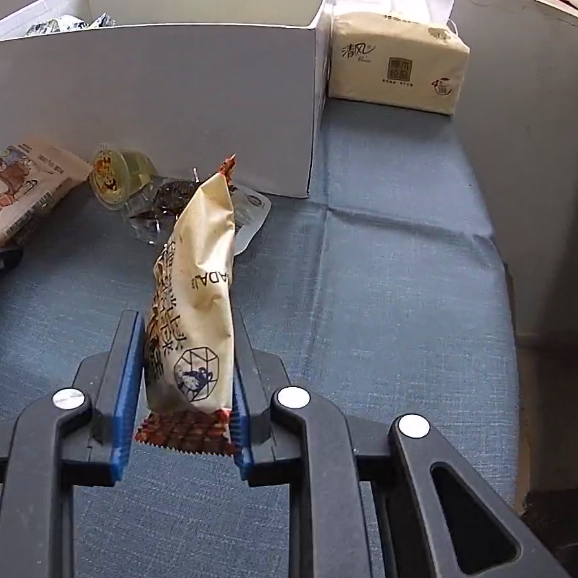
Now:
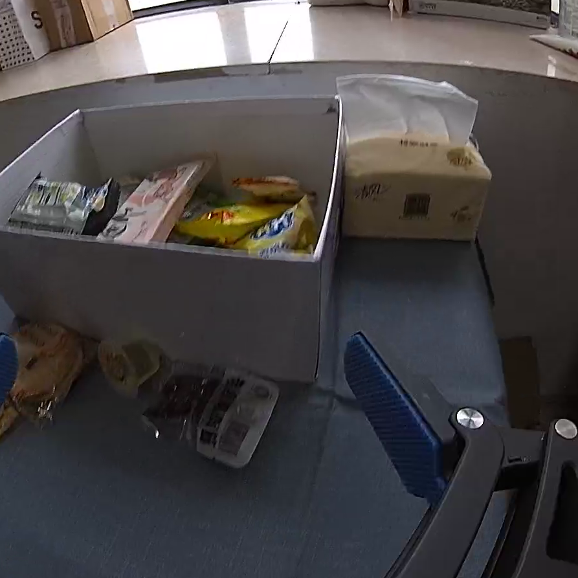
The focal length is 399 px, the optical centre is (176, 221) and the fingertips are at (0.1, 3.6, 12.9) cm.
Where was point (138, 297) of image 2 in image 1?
[136, 90]
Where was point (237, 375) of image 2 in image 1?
[229, 183]
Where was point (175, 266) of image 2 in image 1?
[176, 44]
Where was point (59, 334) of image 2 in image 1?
[49, 150]
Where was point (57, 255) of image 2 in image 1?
[57, 53]
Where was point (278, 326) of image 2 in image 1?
[273, 114]
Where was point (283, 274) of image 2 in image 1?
[280, 42]
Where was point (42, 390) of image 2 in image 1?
[29, 201]
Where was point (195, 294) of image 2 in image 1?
[193, 77]
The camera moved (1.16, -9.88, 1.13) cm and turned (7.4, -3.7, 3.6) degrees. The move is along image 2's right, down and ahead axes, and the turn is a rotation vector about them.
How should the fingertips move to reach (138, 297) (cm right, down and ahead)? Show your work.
Match in image 1: (136, 90)
Lens distortion: small
With the camera's turn undone = (136, 90) rotated by (-7.4, 3.7, -3.6) degrees = (157, 147)
Disparity in y = 147 - 297 = -150 px
Pixels from centre = 147 - 221 = -74 px
Depth = (focal length * move down - pixels from centre * move ahead) / disparity = (399 * (-9.88) - (-74) * 1.13) / (-150) = (-3942.12 - (-83.62)) / (-150) = -3858.5 / (-150) = 25.7 cm
Right of the camera = (x - centre x) * depth / focal length = (138 - 176) * 25.7 / 399 = -2.4 cm
Down from the camera = (y - centre y) * depth / focal length = (297 - 221) * 25.7 / 399 = 4.9 cm
From the fingertips = (right, down, depth) - fingertips = (-2.4, 4.9, 25.7) - (0.1, 3.6, 12.9) = (-2.5, 1.3, 12.8) cm
Is that point where the fingertips would close? no
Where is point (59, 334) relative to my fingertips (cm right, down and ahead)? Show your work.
Match in image 1: (49, 150)
Lens distortion: small
With the camera's turn undone = (49, 150) rotated by (-7.4, 3.7, -3.6) degrees = (76, 210)
Disparity in y = 210 - 334 = -124 px
Pixels from centre = 210 - 221 = -11 px
Depth = (focal length * move down - pixels from centre * move ahead) / disparity = (399 * (-9.88) - (-11) * 1.13) / (-124) = (-3942.12 - (-12.43)) / (-124) = -3929.69 / (-124) = 31.7 cm
Right of the camera ~ -9.9 cm
Down from the camera ~ 9.6 cm
From the fingertips = (right, down, depth) - fingertips = (-9.9, 9.6, 31.7) - (0.1, 3.6, 12.9) = (-10.0, 6.0, 18.8) cm
Is that point where the fingertips would close? no
